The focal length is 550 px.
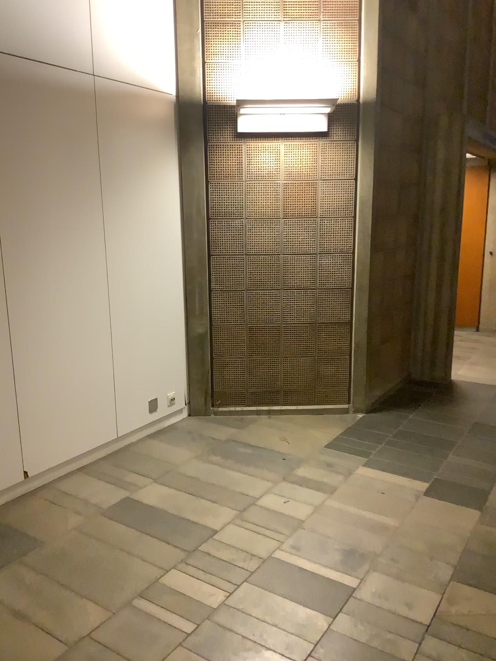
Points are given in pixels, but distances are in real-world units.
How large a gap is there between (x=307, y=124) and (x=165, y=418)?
219 centimetres

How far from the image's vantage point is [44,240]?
2.88 meters

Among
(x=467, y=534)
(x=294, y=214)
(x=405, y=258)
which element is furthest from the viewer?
(x=405, y=258)

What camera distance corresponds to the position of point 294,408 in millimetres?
4117

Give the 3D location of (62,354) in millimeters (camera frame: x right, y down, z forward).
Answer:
(-1030, 170, 3066)

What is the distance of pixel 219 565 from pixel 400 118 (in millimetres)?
3546

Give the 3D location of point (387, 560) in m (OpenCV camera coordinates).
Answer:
(0.60, 1.02, 2.37)

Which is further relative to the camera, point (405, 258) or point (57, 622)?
point (405, 258)

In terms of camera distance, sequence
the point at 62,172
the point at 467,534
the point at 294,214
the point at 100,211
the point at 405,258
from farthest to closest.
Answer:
the point at 405,258 > the point at 294,214 > the point at 100,211 > the point at 62,172 > the point at 467,534

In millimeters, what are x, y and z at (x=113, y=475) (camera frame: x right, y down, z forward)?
(-764, 872, 3156)

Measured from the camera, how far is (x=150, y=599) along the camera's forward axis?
2.13m

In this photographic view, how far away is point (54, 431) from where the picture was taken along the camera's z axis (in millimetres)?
3082

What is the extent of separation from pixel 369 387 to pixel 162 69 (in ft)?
8.80

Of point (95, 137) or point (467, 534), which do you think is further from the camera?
point (95, 137)

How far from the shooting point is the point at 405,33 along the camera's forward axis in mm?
4098

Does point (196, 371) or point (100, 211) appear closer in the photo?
point (100, 211)

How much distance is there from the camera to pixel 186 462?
333cm

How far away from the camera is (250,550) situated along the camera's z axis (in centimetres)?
244

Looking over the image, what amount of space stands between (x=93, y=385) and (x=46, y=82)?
167cm

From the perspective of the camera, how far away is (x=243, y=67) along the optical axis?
364 cm

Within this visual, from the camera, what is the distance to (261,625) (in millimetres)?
1994

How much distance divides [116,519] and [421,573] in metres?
1.42

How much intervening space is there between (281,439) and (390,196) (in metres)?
2.02
